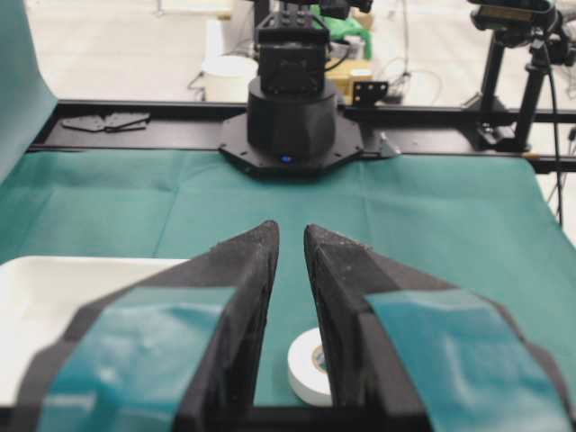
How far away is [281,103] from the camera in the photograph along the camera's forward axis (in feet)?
2.478

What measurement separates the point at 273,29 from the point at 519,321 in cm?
45.7

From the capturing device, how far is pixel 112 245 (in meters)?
0.640

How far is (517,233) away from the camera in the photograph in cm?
67.4

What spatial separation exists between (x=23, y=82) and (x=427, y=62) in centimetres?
248.0

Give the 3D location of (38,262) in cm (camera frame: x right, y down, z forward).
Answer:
(-22.9, 4.8, 54.4)

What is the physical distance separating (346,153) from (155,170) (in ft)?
0.873

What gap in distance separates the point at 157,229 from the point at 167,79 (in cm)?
225.8

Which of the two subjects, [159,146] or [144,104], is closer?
[159,146]

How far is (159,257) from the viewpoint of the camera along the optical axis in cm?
62.2

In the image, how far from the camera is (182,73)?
2869mm

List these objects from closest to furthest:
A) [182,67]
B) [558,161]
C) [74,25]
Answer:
[558,161] < [182,67] < [74,25]

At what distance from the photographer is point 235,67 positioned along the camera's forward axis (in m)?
2.239

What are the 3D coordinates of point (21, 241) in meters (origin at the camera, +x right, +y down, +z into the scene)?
(-0.290, 0.034, 0.643)

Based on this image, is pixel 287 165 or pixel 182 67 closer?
pixel 287 165

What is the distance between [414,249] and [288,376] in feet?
0.769

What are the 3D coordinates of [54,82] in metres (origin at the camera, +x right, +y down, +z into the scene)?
(-1.078, -0.621, 2.741)

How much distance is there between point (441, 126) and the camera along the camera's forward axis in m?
0.934

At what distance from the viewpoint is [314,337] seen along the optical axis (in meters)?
0.504

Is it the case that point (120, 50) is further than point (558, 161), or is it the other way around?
point (120, 50)

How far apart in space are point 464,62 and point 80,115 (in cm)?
248.6

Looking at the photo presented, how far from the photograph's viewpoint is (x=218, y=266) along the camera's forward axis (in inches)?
4.16

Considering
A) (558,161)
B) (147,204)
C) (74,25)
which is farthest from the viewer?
(74,25)
